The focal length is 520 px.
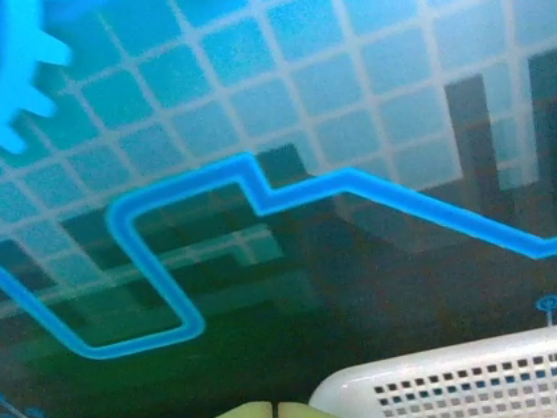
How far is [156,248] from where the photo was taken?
0.367 meters

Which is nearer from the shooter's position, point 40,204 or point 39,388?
point 40,204

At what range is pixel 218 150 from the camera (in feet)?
1.030

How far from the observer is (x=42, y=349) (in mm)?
451

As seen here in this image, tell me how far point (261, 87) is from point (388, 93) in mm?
69

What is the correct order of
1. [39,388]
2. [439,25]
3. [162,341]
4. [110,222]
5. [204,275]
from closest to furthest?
[439,25]
[110,222]
[204,275]
[162,341]
[39,388]

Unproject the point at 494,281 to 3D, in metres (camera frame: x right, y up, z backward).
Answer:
(0.159, -0.053, -0.380)

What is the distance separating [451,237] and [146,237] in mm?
211

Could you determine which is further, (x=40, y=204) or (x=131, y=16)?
(x=40, y=204)

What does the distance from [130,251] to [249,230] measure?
0.090m

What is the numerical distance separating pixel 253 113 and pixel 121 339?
24.9 cm

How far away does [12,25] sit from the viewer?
0.882ft

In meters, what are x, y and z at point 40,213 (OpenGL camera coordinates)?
(-0.163, -0.003, -0.350)

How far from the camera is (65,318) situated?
1.382ft

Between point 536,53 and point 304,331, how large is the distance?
26.1 cm

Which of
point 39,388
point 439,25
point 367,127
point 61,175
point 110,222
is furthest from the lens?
point 39,388

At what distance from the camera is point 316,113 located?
0.297 metres

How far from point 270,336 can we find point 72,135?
0.225 metres

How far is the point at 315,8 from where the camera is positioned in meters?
0.260

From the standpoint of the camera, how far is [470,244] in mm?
357

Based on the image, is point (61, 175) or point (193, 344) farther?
point (193, 344)

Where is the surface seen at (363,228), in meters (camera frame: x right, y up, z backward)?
(0.057, -0.013, -0.351)

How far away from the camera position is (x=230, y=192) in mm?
334
